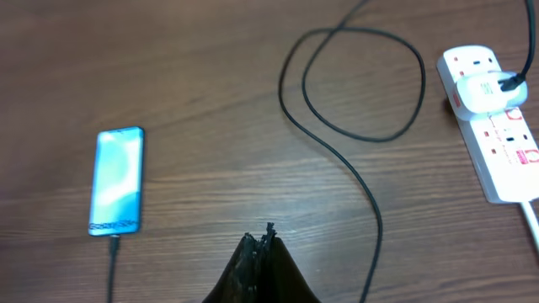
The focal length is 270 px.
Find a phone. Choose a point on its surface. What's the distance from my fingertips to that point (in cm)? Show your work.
Where the fingertips would meet: pixel (266, 250), depth ~ 9.5 cm
Phone: pixel (114, 207), depth ~ 38.6 cm
Ahead = object depth - fingertip depth = 38.6 - 9.5 = 29.1 cm
Right of the fingertips ~ -21.6 cm
Down from the fingertips ~ 4.6 cm
Straight-line distance = sqrt(ahead**2 + right**2 + down**2) = sqrt(29.1**2 + (-21.6)**2 + 4.6**2) = 36.5 cm
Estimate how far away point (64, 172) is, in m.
0.424
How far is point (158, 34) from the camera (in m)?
0.481
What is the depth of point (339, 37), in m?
0.426
